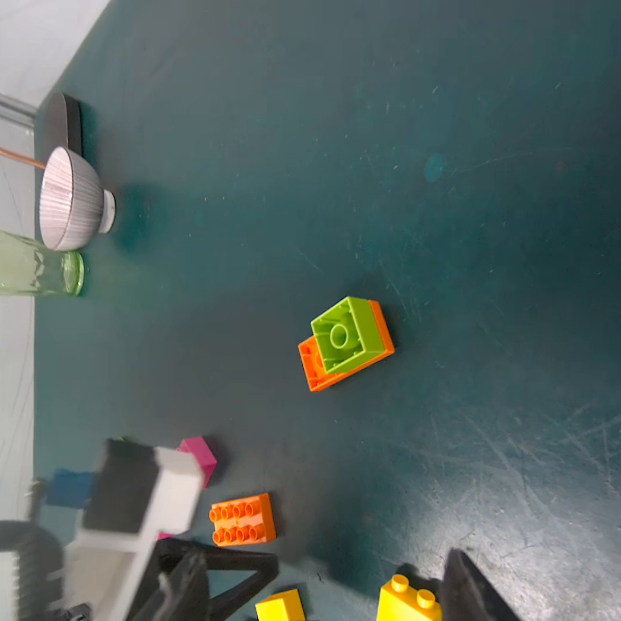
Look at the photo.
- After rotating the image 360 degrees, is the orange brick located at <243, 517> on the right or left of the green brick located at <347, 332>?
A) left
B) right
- A
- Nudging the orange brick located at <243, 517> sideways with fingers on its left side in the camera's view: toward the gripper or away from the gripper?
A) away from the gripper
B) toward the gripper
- B
